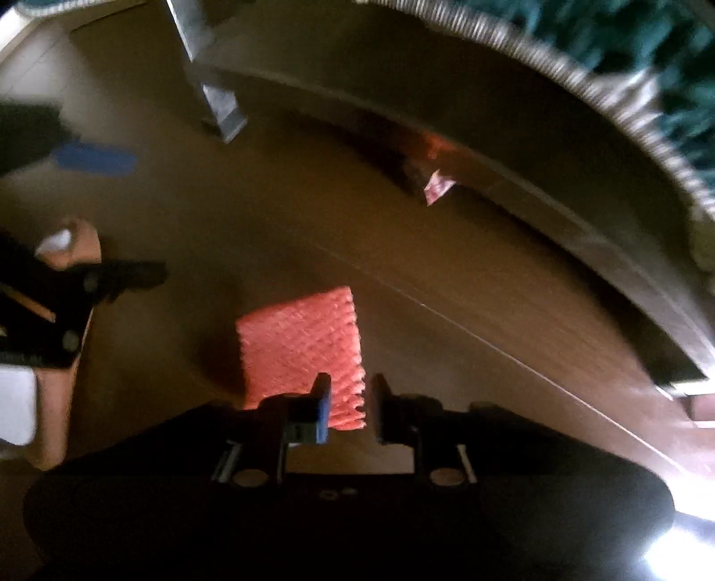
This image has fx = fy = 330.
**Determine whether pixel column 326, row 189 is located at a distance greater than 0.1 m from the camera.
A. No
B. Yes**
B

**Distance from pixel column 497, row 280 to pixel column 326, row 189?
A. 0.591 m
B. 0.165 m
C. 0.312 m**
B

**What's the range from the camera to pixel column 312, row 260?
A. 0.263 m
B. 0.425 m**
A

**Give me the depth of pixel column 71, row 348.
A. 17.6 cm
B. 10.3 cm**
B

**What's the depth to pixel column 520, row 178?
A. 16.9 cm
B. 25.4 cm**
A

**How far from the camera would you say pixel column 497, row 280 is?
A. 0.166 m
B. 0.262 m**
B

